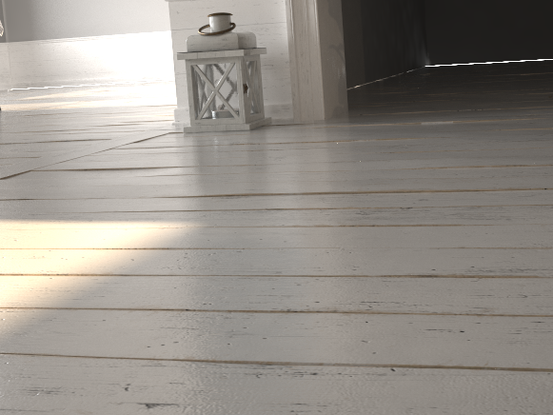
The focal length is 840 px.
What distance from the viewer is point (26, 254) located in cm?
149

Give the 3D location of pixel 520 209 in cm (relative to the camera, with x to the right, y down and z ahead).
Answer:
(45, 1, 152)

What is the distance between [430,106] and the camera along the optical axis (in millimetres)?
3916

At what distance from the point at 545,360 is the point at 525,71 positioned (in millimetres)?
6057

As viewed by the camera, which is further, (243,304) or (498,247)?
(498,247)

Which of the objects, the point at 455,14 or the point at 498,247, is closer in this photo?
the point at 498,247

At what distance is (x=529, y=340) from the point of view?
886 millimetres

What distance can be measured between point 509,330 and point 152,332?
414 millimetres

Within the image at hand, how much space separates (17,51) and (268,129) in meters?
8.45

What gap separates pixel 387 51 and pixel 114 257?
237 inches

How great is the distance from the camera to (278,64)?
363 cm

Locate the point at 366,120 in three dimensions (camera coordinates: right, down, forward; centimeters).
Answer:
(37, -36, 342)

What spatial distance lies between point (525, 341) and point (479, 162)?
1.25 metres

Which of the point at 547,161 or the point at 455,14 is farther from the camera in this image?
the point at 455,14

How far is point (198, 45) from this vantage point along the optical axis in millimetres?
3388

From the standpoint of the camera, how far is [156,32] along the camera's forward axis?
1025 cm

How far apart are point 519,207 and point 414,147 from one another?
98cm

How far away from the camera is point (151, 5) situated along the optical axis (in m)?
10.2

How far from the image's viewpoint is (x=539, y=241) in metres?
1.28

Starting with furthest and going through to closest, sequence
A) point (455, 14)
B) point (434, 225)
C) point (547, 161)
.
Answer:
point (455, 14)
point (547, 161)
point (434, 225)

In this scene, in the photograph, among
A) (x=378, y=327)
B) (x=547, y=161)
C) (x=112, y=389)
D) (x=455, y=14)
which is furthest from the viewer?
(x=455, y=14)

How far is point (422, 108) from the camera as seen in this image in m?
3.85

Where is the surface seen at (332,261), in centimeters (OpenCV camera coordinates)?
(8, 8, 127)
